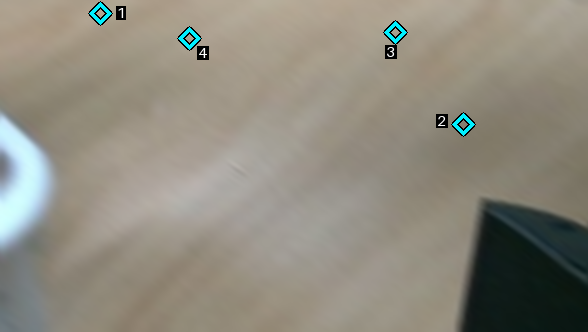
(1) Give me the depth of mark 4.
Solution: 297 mm.
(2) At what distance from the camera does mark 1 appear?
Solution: 306 mm.
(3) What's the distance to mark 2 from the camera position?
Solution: 268 mm.
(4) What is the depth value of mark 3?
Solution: 311 mm.
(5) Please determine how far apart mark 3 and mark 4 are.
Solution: 90 mm.
